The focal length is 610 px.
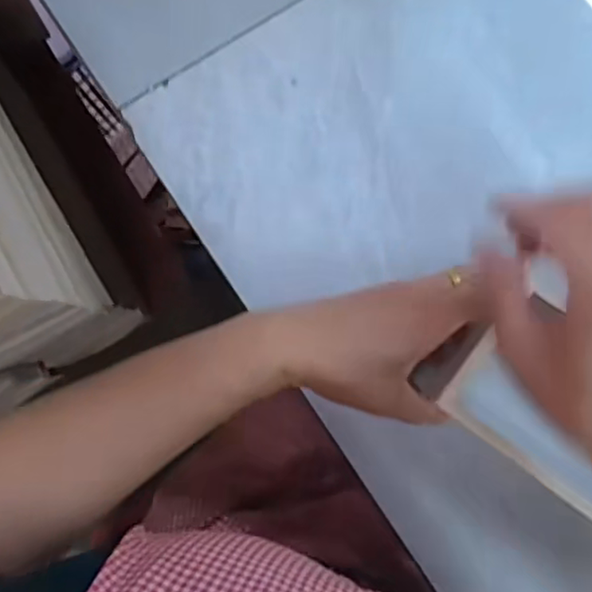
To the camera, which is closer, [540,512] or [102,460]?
[102,460]

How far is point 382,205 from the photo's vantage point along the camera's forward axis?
0.43m

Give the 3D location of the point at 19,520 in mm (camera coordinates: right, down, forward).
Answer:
(-132, 107, 309)

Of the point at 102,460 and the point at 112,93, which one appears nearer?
the point at 102,460

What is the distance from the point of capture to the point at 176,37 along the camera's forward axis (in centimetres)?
42.9

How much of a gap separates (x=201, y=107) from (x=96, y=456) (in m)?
0.24

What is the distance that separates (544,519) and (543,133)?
0.893 ft

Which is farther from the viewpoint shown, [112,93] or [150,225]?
[150,225]

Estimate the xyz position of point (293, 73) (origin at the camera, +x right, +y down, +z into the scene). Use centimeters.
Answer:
(-0.1, -16.1, 43.1)

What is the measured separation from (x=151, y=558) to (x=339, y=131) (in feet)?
0.98

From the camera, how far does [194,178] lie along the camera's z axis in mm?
427

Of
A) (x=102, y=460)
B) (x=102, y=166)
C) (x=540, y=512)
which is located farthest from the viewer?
(x=102, y=166)

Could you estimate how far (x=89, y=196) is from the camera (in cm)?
63.6

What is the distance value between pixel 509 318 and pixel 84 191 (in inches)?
18.98

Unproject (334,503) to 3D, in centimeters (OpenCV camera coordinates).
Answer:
(3.1, 16.0, 48.6)

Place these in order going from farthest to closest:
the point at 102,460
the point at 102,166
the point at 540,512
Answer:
1. the point at 102,166
2. the point at 540,512
3. the point at 102,460

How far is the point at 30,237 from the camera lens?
370 mm

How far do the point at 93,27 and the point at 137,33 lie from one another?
1.21 inches

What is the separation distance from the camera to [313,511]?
47.6cm

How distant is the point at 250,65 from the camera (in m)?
0.43

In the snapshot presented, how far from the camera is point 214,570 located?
0.833 ft

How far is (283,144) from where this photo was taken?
1.408 feet

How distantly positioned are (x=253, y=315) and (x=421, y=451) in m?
0.15
